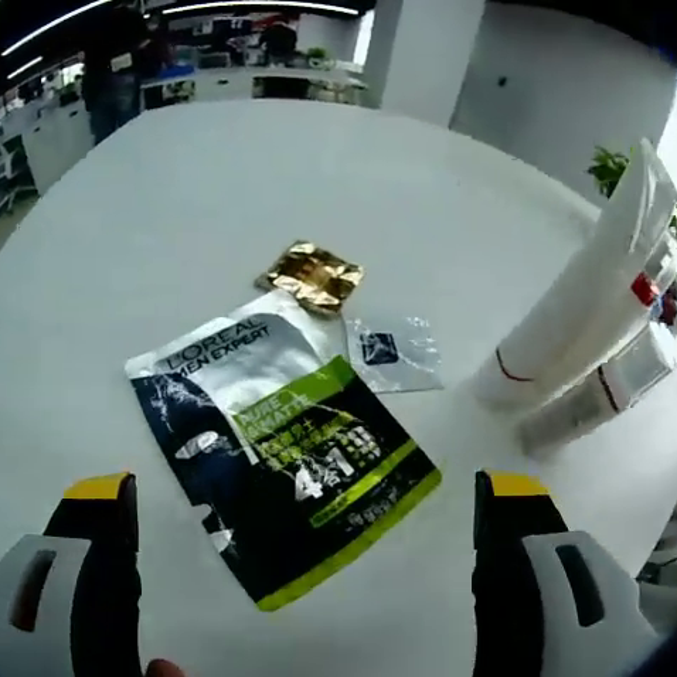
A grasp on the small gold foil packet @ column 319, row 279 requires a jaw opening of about 6.1 cm.
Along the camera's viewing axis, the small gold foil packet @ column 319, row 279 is 21.7 cm out.
